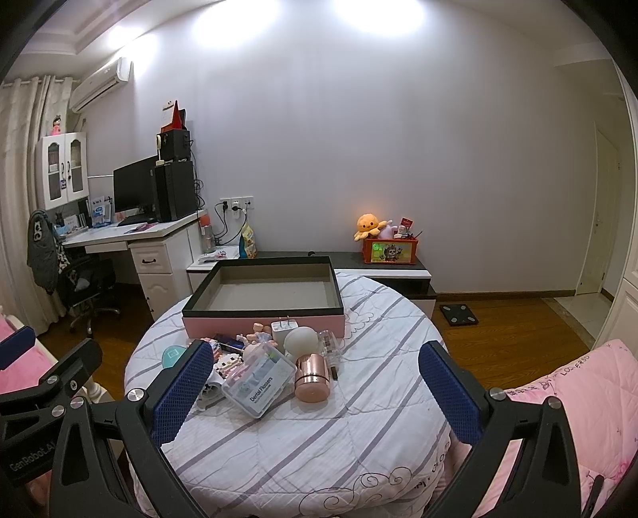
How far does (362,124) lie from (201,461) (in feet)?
5.500

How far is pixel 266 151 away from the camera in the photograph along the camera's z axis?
144.1 cm

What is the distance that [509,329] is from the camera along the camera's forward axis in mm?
1374

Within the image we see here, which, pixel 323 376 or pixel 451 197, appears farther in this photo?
pixel 451 197

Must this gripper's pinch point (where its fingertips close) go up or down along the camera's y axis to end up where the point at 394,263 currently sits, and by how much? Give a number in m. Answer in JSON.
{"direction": "up", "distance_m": 0.097}

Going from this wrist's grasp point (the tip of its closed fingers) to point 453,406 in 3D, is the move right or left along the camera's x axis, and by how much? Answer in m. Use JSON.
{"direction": "right", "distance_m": 0.050}

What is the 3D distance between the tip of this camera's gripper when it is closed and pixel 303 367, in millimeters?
194

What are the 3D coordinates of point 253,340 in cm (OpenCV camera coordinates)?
(-8.9, 9.9, 34.5)

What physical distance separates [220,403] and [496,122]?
7.067 ft

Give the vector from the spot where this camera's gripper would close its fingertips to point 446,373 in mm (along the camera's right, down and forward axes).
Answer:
(50, 2, -49)

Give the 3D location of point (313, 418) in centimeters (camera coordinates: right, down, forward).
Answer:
(-0.1, 17.6, 26.3)

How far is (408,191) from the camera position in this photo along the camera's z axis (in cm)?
148.3

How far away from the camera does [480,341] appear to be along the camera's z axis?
1.311 m

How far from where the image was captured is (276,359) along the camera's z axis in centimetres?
29.7

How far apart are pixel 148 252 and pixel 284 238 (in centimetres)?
90.4

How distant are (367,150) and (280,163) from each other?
1.863 feet

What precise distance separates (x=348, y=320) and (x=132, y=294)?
2352mm

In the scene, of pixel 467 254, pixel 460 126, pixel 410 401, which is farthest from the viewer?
pixel 467 254

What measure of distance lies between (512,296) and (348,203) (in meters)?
1.754

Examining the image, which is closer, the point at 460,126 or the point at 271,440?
the point at 271,440

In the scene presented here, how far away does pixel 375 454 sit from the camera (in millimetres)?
209

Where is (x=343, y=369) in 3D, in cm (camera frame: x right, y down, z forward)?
(4.2, 14.0, 33.9)

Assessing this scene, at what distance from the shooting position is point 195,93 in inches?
49.58

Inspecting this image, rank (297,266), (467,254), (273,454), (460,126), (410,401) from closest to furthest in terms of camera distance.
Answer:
(273,454) → (410,401) → (297,266) → (460,126) → (467,254)

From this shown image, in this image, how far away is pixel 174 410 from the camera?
0.067m

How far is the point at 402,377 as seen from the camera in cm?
31.4

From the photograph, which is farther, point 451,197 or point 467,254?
point 467,254
